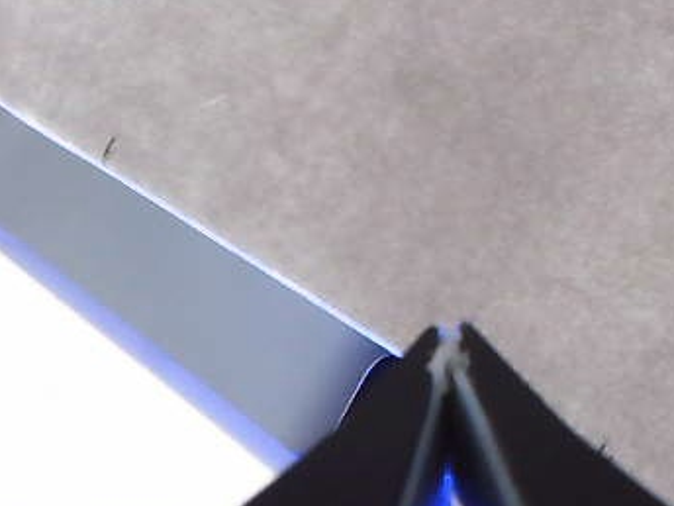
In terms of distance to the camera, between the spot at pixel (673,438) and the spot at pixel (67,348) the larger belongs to the spot at pixel (67,348).
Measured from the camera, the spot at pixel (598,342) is 249 millimetres away.
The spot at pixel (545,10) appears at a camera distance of 271 millimetres.
